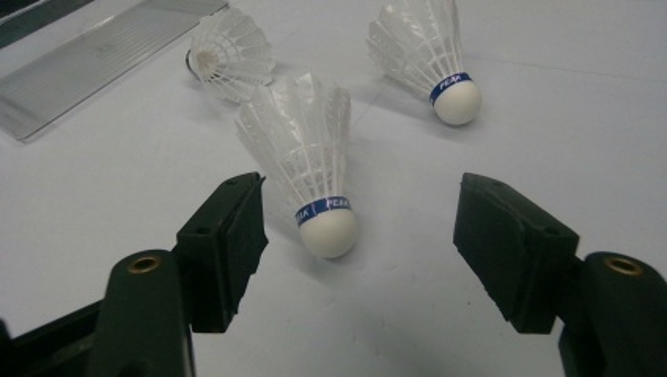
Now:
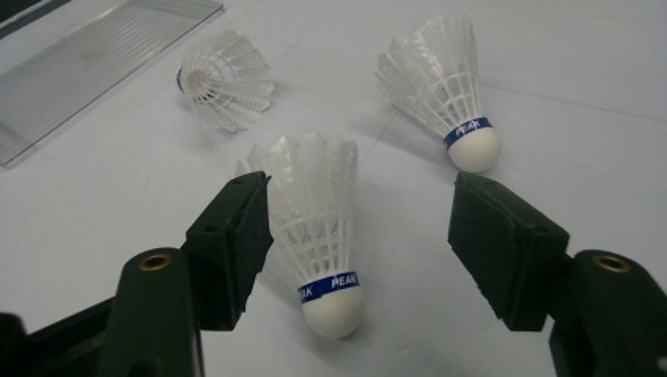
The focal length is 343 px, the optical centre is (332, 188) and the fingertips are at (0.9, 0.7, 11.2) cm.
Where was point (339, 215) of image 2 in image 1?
[333, 148]
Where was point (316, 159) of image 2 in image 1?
[312, 98]
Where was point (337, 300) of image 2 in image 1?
[332, 219]
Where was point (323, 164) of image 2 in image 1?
[318, 102]
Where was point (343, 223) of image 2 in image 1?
[337, 156]
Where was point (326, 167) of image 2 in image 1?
[321, 104]
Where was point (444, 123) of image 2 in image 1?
[429, 80]
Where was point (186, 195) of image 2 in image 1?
[194, 157]
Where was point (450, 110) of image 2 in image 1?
[434, 68]
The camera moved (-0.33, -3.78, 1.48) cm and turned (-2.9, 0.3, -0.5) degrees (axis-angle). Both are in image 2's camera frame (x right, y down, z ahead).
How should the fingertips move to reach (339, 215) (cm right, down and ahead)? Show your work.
In image 1: (333, 148)
Lens distortion: small
With the camera's turn undone = (333, 148) rotated by (2.9, -0.3, 0.5) degrees = (332, 130)
Shift in y = 130 - 215 = -85 px
Pixels from centre = 130 - 188 = -58 px
Depth = (focal length * move down - pixels from centre * move ahead) / shift = (343 * (-3.78) - (-58) * 1.48) / (-85) = (-1296.54 - (-85.84)) / (-85) = -1210.7 / (-85) = 14.2 cm
Right of the camera = (x - centre x) * depth / focal length = (339 - 332) * 14.2 / 343 = 0.3 cm
Down from the camera = (y - centre y) * depth / focal length = (215 - 188) * 14.2 / 343 = 1.1 cm
Offset = (right, down, depth) - fingertips = (0.3, 1.1, 14.2) - (0.9, 0.7, 11.2) = (-0.6, 0.4, 3.0) cm
Between the fingers? no
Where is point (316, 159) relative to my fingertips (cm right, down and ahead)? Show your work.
In image 1: (312, 98)
Lens distortion: small
With the camera's turn undone = (312, 98) rotated by (2.9, -0.3, 0.5) degrees = (311, 79)
Shift in y = 79 - 159 = -80 px
Pixels from centre = 79 - 188 = -109 px
Depth = (focal length * move down - pixels from centre * move ahead) / shift = (343 * (-3.78) - (-109) * 1.48) / (-80) = (-1296.54 - (-161.32)) / (-80) = -1135.22 / (-80) = 14.2 cm
Right of the camera = (x - centre x) * depth / focal length = (316 - 332) * 14.2 / 343 = -0.7 cm
Down from the camera = (y - centre y) * depth / focal length = (159 - 188) * 14.2 / 343 = -1.2 cm
Offset = (right, down, depth) - fingertips = (-0.7, -1.2, 14.2) - (0.9, 0.7, 11.2) = (-1.6, -1.9, 3.0) cm
Between the fingers? no
